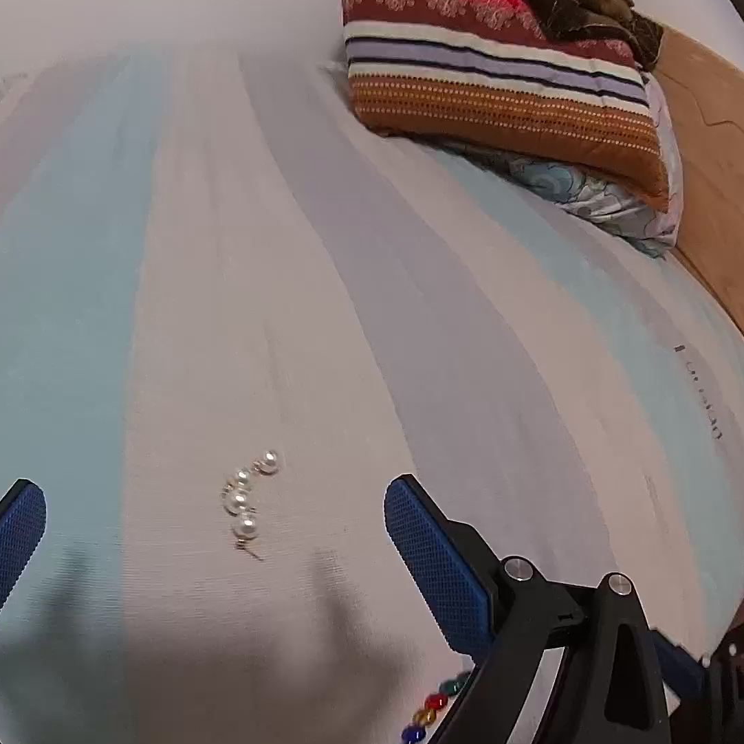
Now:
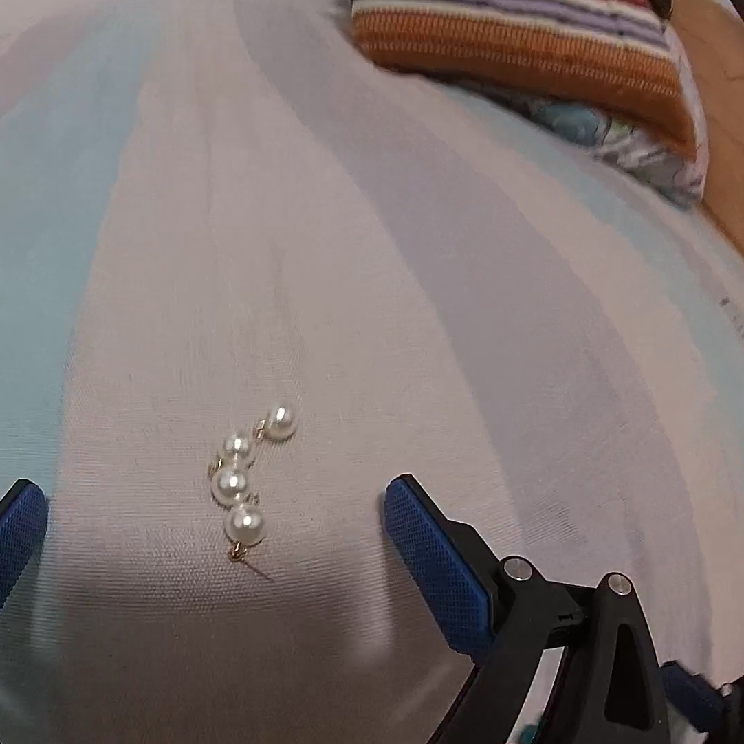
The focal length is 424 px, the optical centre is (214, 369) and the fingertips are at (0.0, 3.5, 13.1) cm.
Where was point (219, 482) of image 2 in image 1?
[229, 499]
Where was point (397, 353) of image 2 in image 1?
[356, 413]
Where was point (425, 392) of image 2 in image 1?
[376, 444]
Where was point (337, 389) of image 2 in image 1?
[310, 439]
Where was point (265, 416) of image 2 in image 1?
[259, 457]
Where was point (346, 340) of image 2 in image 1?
[319, 403]
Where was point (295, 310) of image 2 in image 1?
[282, 379]
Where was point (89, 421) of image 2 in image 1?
[141, 454]
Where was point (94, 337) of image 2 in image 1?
[139, 394]
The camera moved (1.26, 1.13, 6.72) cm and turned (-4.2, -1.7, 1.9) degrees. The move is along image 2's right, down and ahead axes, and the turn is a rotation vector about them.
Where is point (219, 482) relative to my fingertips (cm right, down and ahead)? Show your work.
Same point in image 1: (229, 499)
Lens distortion: small
With the camera's turn undone = (229, 499) rotated by (4.2, 1.7, -1.9) degrees = (245, 465)
Parallax in x = 245 − 219 = 26 px
Pixels from centre = 245 − 214 = 31 px
Depth = (focal length × move right − pixels from centre × move ahead) ÷ parallax = (424 × 1.26 − 31 × 6.72) ÷ 26 = (534.24 − 208.32) ÷ 26 = 325.92 ÷ 26 = 12.5 cm
Right of the camera = (x − centre x) × depth ÷ focal length = (219 − 214) × 12.5 ÷ 424 = 0.1 cm
Down from the camera = (y − centre y) × depth ÷ focal length = (482 − 369) × 12.5 ÷ 424 = 3.3 cm
From the fingertips = (right, down, depth) − fingertips = (0.1, 3.3, 12.5) − (0.0, 3.5, 13.1) = (0.1, -0.2, -0.6) cm
Between the fingers? yes
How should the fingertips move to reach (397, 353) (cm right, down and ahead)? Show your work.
Same point in image 1: (356, 413)
Lens distortion: too large to triangulate
Depth ≈ 15.7 cm
Right of the camera ≈ 7.3 cm
Down from the camera ≈ -0.6 cm
From the fingertips = (right, down, depth) − fingertips = (7.3, -0.6, 15.7) − (0.0, 3.5, 13.1) = (7.3, -4.1, 2.6) cm
Between the fingers? no
